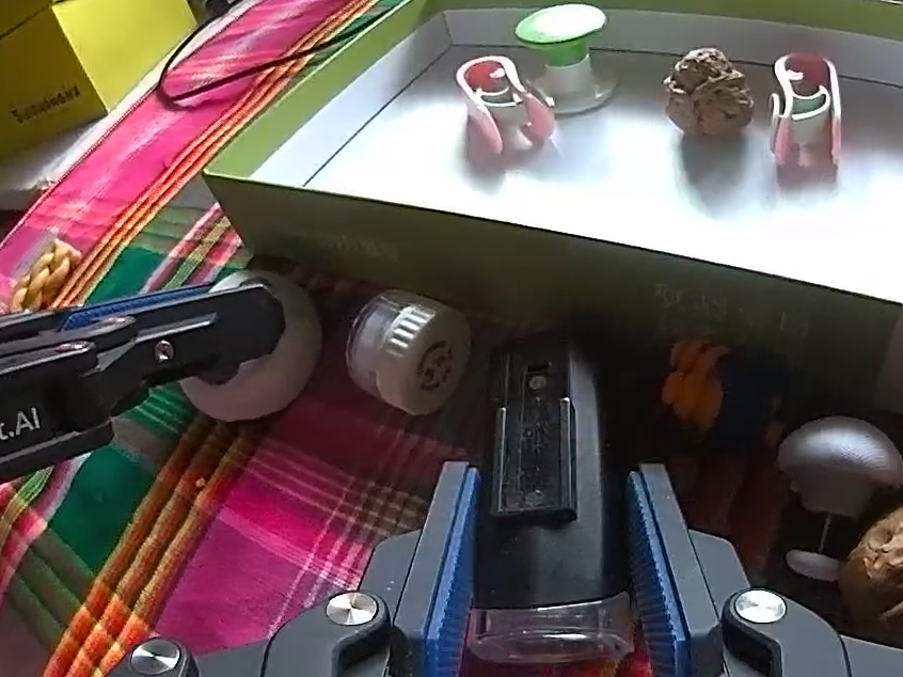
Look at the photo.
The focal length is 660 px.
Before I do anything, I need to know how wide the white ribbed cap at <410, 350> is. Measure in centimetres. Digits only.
2.9
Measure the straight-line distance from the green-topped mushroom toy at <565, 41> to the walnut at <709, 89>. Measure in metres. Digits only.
0.055
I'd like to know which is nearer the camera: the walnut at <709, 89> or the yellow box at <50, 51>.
walnut
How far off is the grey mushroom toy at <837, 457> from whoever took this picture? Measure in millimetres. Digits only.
109
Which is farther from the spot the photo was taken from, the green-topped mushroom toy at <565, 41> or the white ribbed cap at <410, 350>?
green-topped mushroom toy
